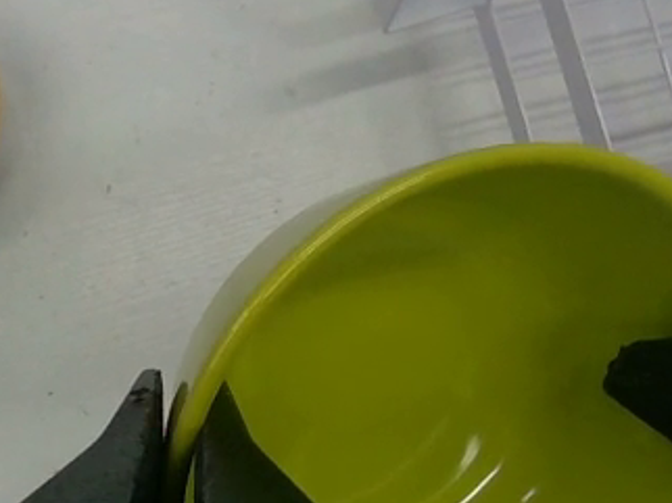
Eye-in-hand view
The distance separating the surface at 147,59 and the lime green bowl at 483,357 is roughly 10.5 inches.
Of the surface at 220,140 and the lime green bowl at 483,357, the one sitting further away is the surface at 220,140.
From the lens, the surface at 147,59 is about 15.5 inches away.
